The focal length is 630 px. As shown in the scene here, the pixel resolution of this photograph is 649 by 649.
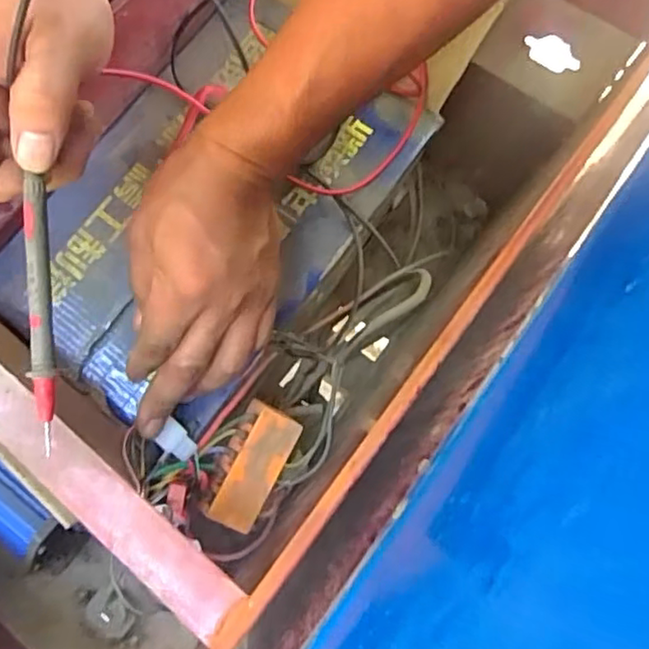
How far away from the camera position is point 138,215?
333 mm

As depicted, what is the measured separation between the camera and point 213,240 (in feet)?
1.040

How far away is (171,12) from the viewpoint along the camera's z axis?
0.412 metres

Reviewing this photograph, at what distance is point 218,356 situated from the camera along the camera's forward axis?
35.8 centimetres

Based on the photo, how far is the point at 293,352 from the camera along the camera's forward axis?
42.1 cm

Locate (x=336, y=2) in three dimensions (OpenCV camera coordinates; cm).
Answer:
(0.4, -14.7, 27.5)

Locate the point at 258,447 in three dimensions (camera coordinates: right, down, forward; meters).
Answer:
(-0.048, 0.078, 0.425)

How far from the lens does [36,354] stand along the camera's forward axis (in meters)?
0.254

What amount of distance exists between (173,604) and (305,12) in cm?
27.6

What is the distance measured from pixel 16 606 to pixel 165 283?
207mm

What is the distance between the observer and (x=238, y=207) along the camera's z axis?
12.90 inches

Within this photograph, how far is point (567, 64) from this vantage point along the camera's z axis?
1.673 feet

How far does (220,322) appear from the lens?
33.9 centimetres

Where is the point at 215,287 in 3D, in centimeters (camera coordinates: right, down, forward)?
(-5.9, -2.1, 32.0)
